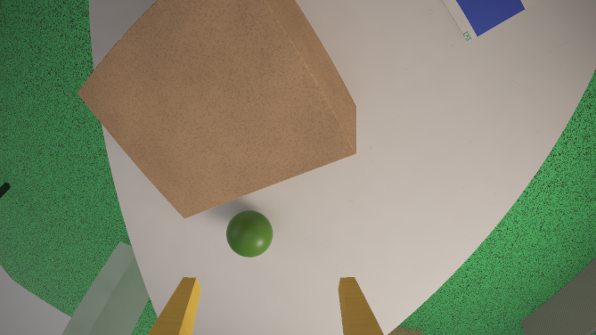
Is the fingertip distance to the surface at 408,101 shorter than 8.2 centimeters? Write 1 for yes and 0 for no. 0
Is the surface at 330,0 positioned less than 39 centimeters from the arm's fingertips? Write 1 for yes and 0 for no. 1
The box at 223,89 or the ball — which is the hand nearer to? box
Tell me whether the surface at 451,52 is left or right of the end effector. right
